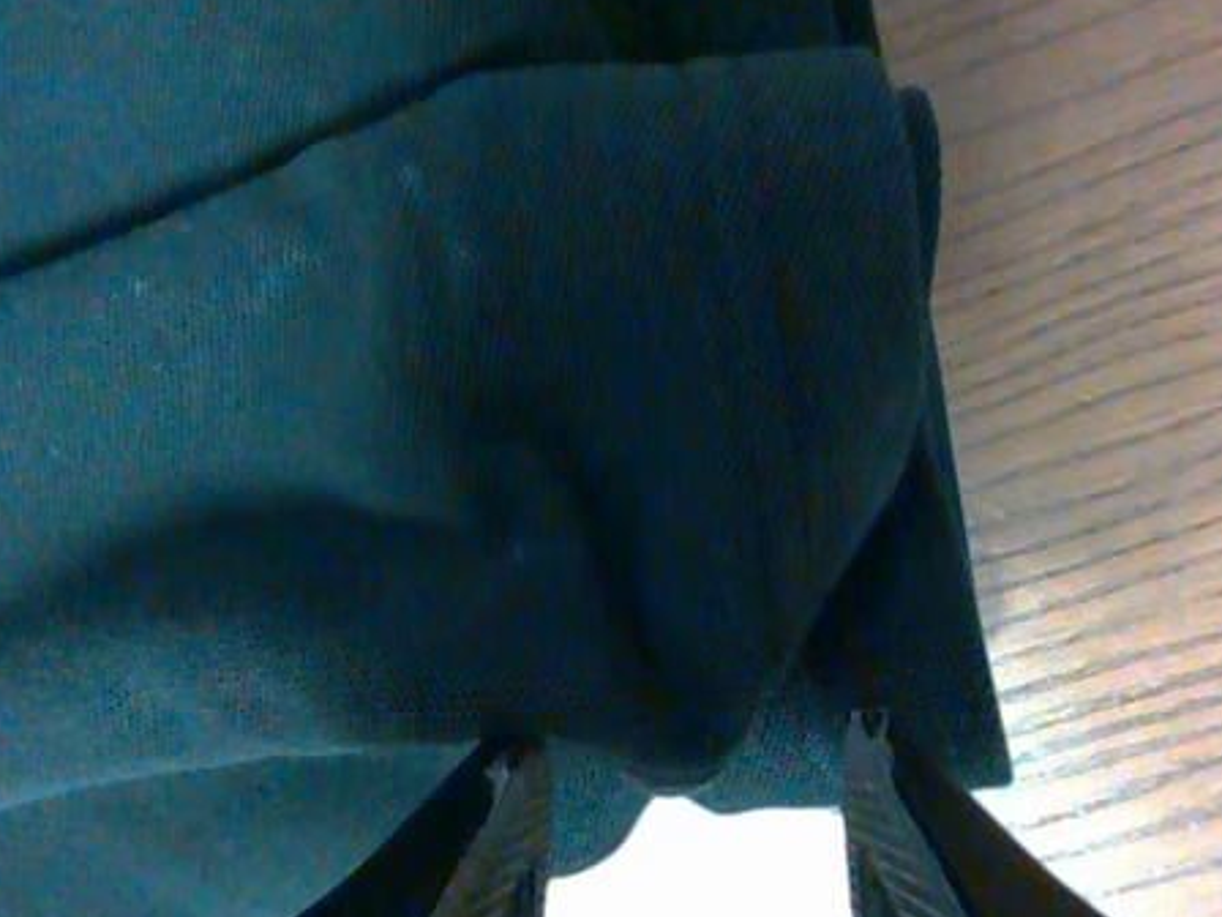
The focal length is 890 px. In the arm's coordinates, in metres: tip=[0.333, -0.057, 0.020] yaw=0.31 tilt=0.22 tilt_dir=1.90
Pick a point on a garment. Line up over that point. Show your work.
Garment: pixel (642, 517)
Spot straight below the gripper: (688, 745)
Gap right in the image ~ -0.005 m
Gap up in the image ~ 0.027 m
Image right, in the arm's axes = (cos(yaw), sin(yaw)) = (cos(0.31), sin(0.31)) = (0.952, 0.305)
Image up, in the arm's axes = (-sin(yaw), cos(yaw)) = (-0.305, 0.952)
Move = gap right * image right + gap up * image up = -0.005 * (0.952, 0.305) + 0.027 * (-0.305, 0.952) = (-0.013, 0.024) m
New position = tip + move = (0.333, -0.057) + (-0.013, 0.024) = (0.320, -0.033) m
Length of the move = sqrt((-0.013)**2 + 0.024**2) = 0.027 m
Lined up before the move (within 0.02 m)? 0.027 >= 0.02, so no
